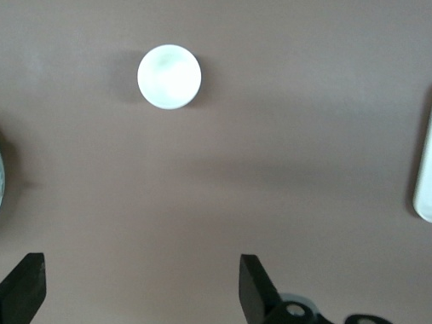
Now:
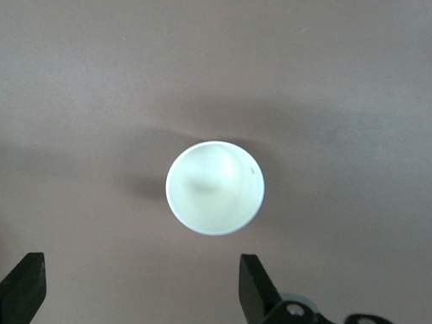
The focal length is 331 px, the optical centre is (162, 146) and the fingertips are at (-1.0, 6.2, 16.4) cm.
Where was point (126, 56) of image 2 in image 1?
out of view
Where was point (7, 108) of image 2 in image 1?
[24, 43]
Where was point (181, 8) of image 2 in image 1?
out of view
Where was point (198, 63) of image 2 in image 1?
[159, 2]
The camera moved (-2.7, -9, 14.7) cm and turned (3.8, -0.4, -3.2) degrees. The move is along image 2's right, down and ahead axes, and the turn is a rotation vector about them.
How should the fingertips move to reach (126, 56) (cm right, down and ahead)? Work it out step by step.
Same point in image 1: out of view, so can't triangulate
Estimated depth ~ 33.6 cm
Right of the camera = (x - centre x) * depth / focal length = (126 - 162) * 33.6 / 331 = -3.7 cm
Down from the camera = (y - centre y) * depth / focal length = (56 - 146) * 33.6 / 331 = -9.1 cm
Offset = (right, down, depth) - fingertips = (-3.7, -9.1, 33.6) - (-1.0, 6.2, 16.4) = (-2.7, -15.3, 17.2) cm
Between the fingers? no
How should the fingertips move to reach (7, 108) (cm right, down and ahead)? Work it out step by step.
Same point in image 1: (24, 43)
Lens distortion: small
With the camera's turn undone = (24, 43) rotated by (-3.8, 0.4, 3.2) degrees = (34, 60)
Parallax in y = 60 - 108 = -48 px
Pixels from centre = 60 - 146 = -86 px
Depth = (focal length * move down - pixels from centre * move ahead) / parallax = (331 * (-9) - (-86) * 14.7) / (-48) = (-2979 - (-1264.2)) / (-48) = -1714.8 / (-48) = 35.7 cm
Right of the camera ~ -16.9 cm
Down from the camera ~ -4.2 cm
Offset = (right, down, depth) - fingertips = (-16.9, -4.2, 35.7) - (-1.0, 6.2, 16.4) = (-15.9, -10.4, 19.3) cm
Between the fingers? no
